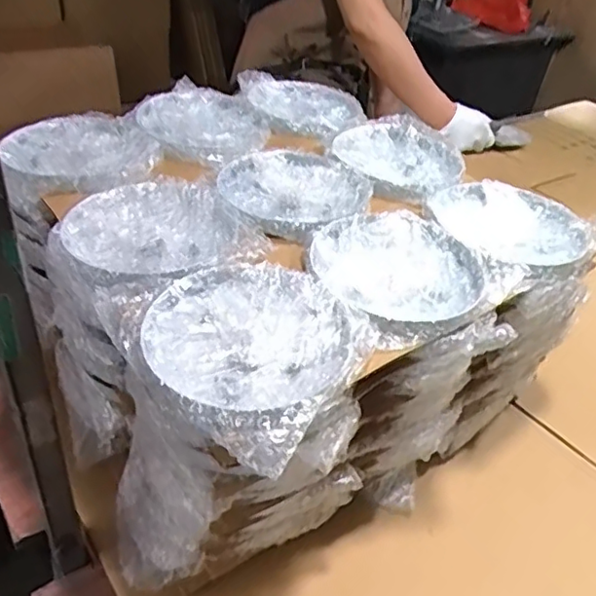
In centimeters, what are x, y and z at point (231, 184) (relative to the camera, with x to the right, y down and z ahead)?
(-6.0, -10.2, 53.7)

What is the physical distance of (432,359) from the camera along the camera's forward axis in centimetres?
43.6

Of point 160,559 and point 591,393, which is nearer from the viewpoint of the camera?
point 160,559

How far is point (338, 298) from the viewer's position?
0.419 m

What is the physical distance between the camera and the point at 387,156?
624mm

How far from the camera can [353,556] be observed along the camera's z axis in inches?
19.06

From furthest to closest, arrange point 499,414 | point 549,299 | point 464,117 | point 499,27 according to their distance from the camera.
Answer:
point 499,27, point 464,117, point 499,414, point 549,299

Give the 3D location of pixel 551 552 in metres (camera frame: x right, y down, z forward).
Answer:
(0.210, 0.211, 0.494)

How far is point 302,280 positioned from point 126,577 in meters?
0.254

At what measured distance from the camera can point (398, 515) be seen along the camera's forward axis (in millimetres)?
514

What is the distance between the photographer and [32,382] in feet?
1.113

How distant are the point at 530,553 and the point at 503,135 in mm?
822

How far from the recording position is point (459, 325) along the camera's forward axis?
0.429 m

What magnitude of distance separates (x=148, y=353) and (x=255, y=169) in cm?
25.9

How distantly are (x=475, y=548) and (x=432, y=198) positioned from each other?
306 mm

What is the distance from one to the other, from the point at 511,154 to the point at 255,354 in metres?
0.898

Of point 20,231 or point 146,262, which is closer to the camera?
point 146,262

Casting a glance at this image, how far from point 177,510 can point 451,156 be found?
1.433ft

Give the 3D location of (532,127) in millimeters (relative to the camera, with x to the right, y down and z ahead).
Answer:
(475, -347, 1211)

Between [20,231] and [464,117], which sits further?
[464,117]

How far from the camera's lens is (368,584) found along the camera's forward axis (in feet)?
1.532

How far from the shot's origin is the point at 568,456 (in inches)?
23.02

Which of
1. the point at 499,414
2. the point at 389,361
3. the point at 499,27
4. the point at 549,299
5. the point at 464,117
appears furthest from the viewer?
the point at 499,27
